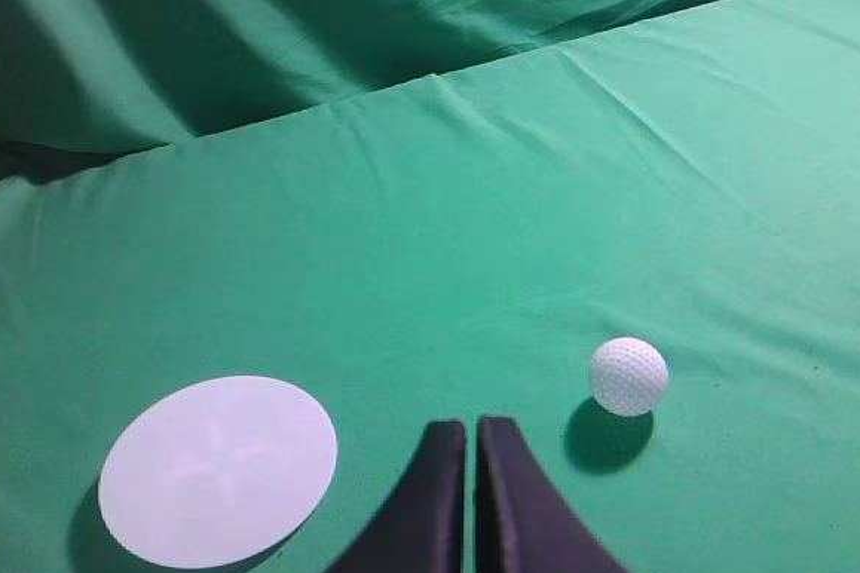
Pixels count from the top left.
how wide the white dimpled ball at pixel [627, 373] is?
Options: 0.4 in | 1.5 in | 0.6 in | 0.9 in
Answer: 1.5 in
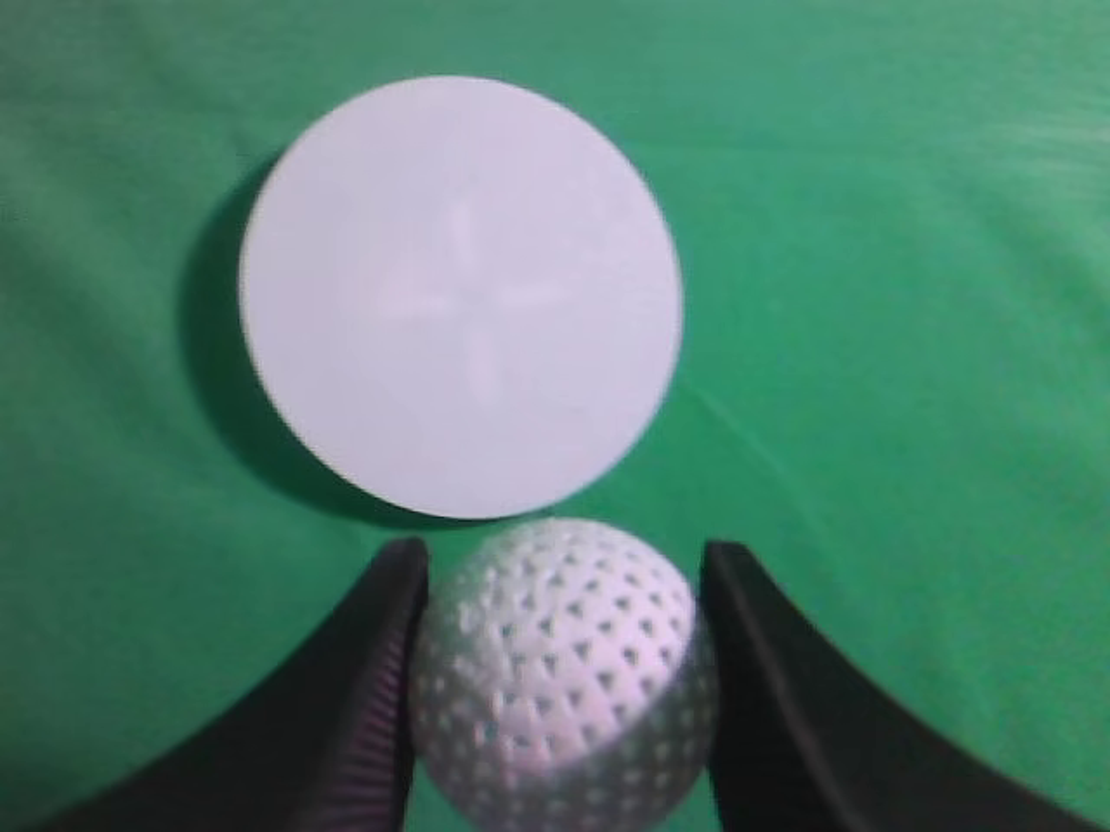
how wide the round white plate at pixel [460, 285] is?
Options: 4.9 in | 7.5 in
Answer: 4.9 in
